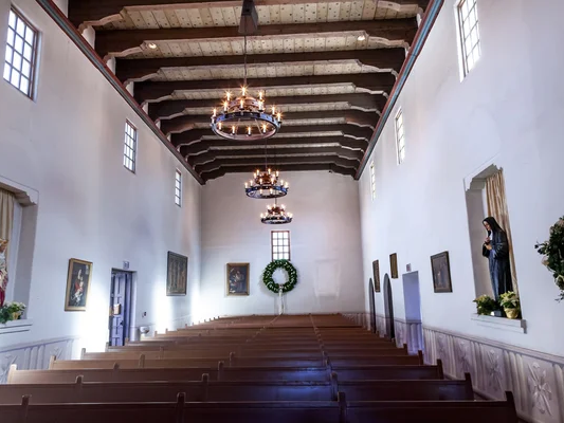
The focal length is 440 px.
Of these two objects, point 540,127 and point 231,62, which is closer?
point 540,127

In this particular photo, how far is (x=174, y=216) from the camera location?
52.7 ft

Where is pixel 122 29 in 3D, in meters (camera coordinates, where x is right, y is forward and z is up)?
(-3.63, 9.94, 4.14)

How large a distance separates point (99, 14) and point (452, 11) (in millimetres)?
6587

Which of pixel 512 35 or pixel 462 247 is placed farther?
pixel 462 247

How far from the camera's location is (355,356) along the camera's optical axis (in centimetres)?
622

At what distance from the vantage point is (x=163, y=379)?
4.92m

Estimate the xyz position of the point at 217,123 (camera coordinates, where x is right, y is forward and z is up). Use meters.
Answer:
(-1.20, 8.17, 1.64)

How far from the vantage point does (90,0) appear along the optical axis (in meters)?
8.71

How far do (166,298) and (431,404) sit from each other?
12825 millimetres

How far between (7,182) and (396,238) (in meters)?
9.63

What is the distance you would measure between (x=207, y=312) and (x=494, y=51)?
1653 centimetres

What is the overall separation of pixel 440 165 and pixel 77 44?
7.69 meters

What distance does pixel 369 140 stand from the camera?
52.1 feet

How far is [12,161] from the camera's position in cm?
692

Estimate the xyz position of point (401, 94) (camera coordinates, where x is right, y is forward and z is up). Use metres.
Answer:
(3.04, 11.28, 2.97)

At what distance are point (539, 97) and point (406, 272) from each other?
23.6 ft

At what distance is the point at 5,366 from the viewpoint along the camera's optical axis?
21.5 feet

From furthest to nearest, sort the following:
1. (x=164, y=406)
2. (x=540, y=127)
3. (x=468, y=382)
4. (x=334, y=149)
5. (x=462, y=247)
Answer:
(x=334, y=149), (x=462, y=247), (x=540, y=127), (x=468, y=382), (x=164, y=406)

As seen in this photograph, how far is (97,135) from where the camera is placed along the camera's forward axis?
9.93 metres

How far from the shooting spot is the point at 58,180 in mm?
8261

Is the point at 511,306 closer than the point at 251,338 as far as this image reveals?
Yes

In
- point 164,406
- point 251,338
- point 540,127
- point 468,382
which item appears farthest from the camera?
point 251,338
